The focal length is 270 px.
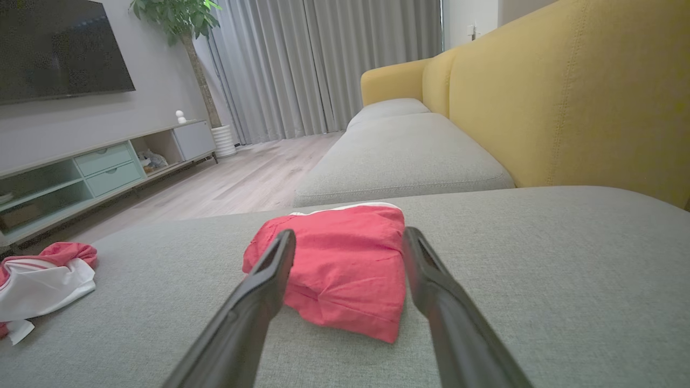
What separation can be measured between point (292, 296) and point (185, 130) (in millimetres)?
2936

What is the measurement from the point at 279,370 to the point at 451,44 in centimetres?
318.0

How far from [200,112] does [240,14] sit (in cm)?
132.8

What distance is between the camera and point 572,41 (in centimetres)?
44.8

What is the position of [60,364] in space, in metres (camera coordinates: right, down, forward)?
(-0.290, 0.151, 0.252)

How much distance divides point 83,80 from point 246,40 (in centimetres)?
202.5

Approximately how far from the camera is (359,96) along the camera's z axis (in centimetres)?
346.2

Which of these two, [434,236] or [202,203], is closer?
[434,236]

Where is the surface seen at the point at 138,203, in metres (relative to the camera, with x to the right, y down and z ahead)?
(-1.670, -0.098, 2.109)

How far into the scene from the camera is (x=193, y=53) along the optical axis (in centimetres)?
289.3

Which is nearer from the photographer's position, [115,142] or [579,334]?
[579,334]

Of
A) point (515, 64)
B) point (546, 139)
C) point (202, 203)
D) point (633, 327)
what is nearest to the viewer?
point (633, 327)

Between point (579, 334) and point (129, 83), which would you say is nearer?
point (579, 334)

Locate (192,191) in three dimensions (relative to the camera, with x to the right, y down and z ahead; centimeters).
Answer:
(-124.7, -19.6, 216.0)

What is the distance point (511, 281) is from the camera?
25.2 cm

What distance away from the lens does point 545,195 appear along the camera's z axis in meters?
0.41

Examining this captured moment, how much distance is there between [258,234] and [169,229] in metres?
0.33

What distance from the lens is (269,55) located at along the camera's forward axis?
3.41 m

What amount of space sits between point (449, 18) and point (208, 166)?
2956 mm

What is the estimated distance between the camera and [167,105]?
2808mm

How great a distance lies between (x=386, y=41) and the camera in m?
3.15

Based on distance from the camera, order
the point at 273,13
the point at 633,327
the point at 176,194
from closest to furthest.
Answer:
1. the point at 633,327
2. the point at 176,194
3. the point at 273,13

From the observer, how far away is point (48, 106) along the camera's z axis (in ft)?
5.91
